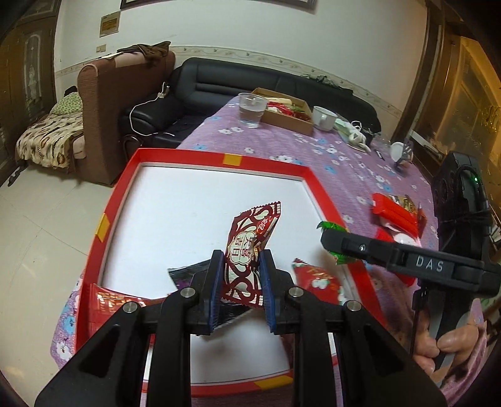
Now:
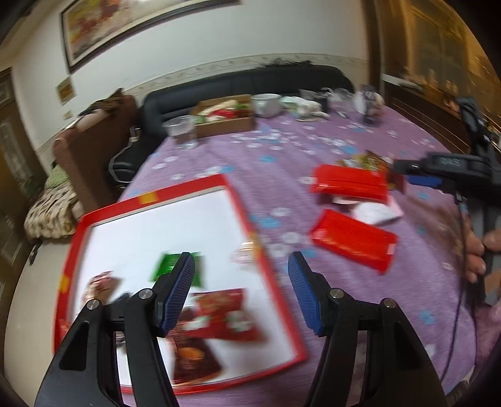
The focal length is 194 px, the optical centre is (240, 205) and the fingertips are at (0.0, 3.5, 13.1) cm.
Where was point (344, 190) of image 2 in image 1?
[395, 219]
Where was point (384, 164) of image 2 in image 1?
[416, 211]
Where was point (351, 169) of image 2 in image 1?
[398, 205]
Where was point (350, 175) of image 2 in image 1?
[399, 210]
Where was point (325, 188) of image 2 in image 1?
[384, 213]
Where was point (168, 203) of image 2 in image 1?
[247, 173]
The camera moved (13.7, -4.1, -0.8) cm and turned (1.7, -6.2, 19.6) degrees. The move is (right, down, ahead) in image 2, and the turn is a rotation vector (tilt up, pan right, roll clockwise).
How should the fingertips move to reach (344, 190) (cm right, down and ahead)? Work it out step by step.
Same point in image 1: (395, 219)
Lens distortion: too large to triangulate
Estimated depth: about 22.0 cm
Right of the camera: about 13.1 cm
Down from the camera: about -1.9 cm
From the fingertips = (right, down, depth) - fingertips = (13.1, -1.9, 22.0) - (0.0, 3.5, 13.1) = (13.1, -5.4, 8.9) cm
Is that point where the fingertips would close? no
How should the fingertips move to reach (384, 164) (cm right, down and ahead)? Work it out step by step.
Same point in image 1: (416, 211)
Lens distortion: too large to triangulate
Estimated depth: about 23.7 cm
Right of the camera: about 22.5 cm
Down from the camera: about -6.4 cm
From the fingertips = (right, down, depth) - fingertips = (22.5, -6.4, 23.7) - (0.0, 3.5, 13.1) = (22.5, -9.9, 10.6) cm
Is that point where the fingertips would close? no
